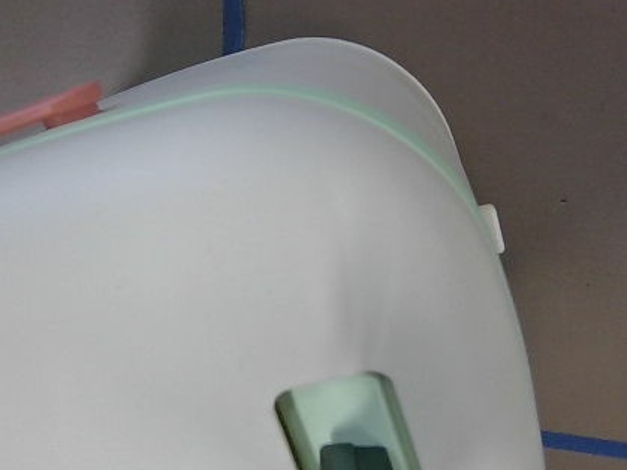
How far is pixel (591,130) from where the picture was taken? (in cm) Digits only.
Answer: 29.5
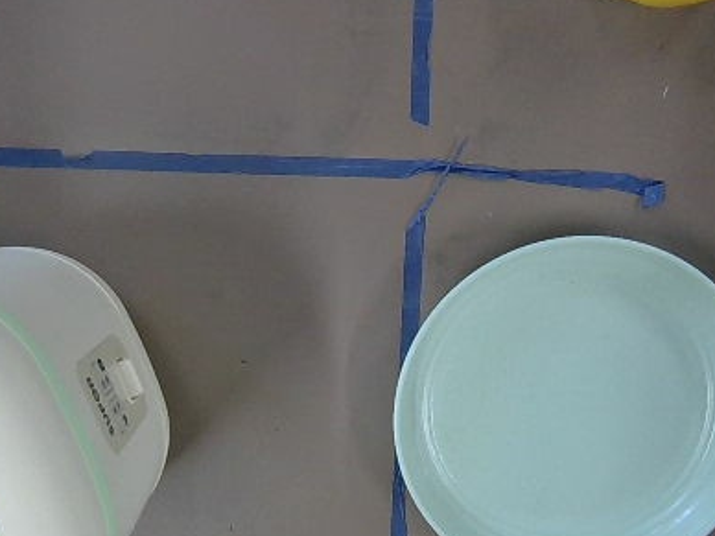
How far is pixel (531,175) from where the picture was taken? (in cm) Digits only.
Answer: 45.6
